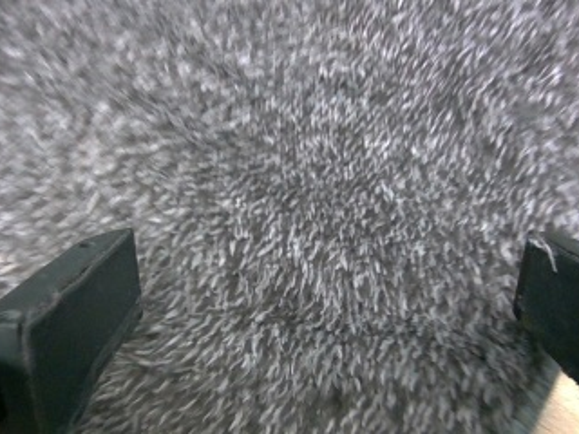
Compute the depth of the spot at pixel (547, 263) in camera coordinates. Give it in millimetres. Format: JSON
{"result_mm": 78}

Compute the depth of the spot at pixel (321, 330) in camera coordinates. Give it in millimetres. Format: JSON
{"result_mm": 86}

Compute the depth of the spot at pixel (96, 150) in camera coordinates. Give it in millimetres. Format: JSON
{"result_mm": 120}

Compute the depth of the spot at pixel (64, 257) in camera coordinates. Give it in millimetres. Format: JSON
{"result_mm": 72}

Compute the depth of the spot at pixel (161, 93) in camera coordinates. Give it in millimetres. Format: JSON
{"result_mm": 130}

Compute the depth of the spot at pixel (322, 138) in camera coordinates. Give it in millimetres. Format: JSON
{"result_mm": 108}

